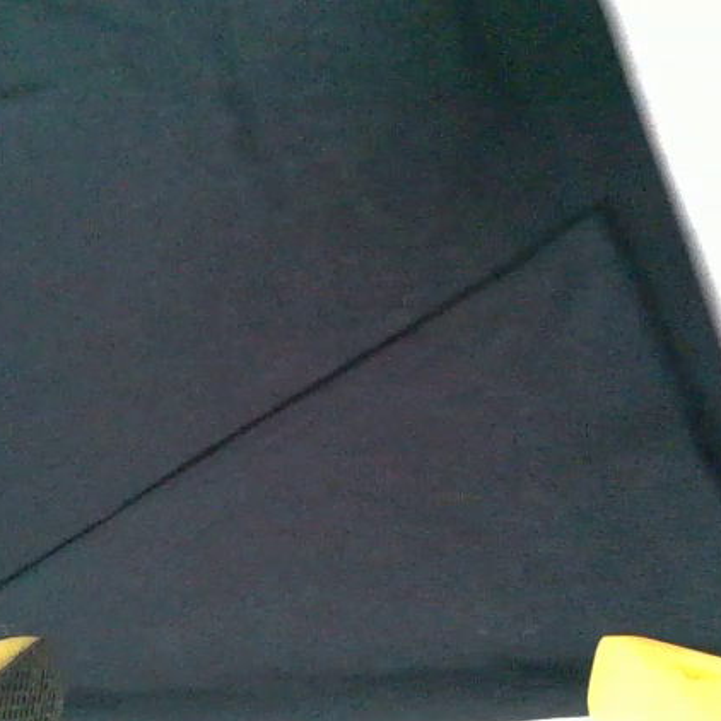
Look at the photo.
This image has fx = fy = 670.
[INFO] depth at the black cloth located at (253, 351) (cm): 22.6
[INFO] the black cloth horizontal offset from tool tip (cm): 2.2 left
